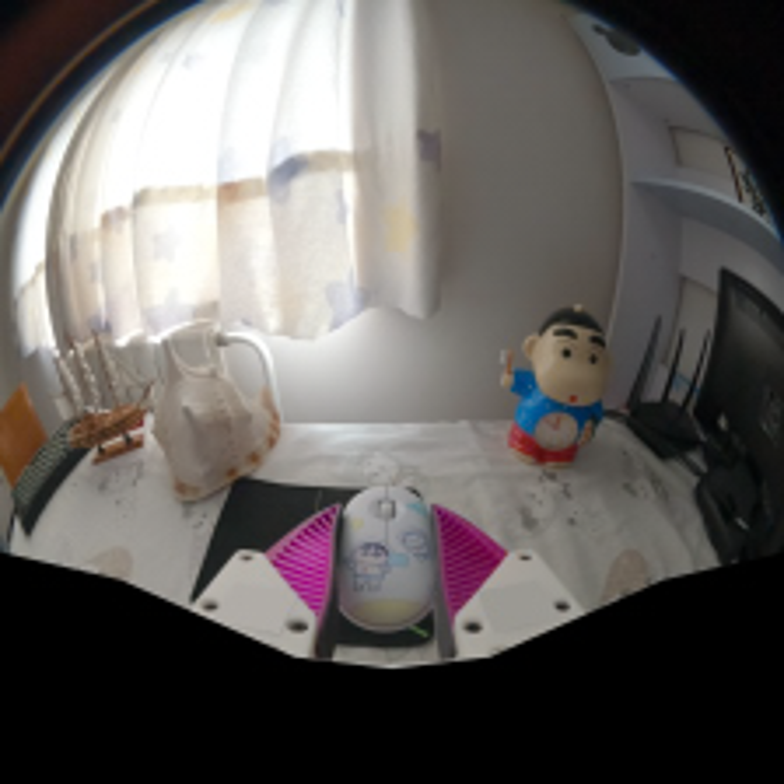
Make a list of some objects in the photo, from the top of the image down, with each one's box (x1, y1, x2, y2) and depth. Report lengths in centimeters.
cartoon boy figurine: [500, 304, 609, 466]; 33.3 cm
white pitcher: [154, 326, 280, 500]; 32.7 cm
black mouse pad: [192, 480, 434, 648]; 32.3 cm

